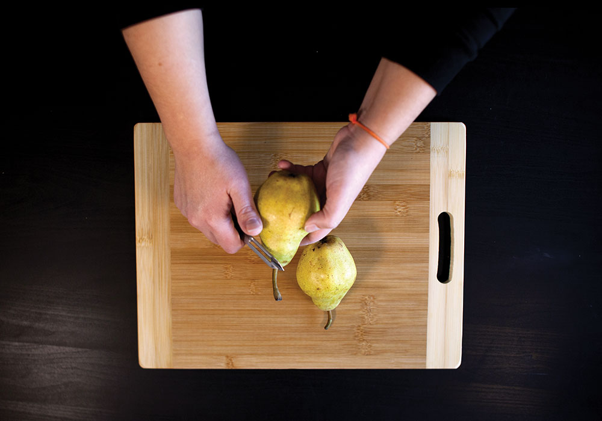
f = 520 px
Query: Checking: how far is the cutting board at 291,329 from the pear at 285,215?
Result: About 186 mm.
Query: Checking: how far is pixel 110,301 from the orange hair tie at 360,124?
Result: About 386 mm.
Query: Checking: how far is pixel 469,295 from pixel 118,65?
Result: About 521 mm.
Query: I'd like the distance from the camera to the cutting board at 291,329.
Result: About 625 mm.
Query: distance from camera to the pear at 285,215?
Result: About 502 mm.
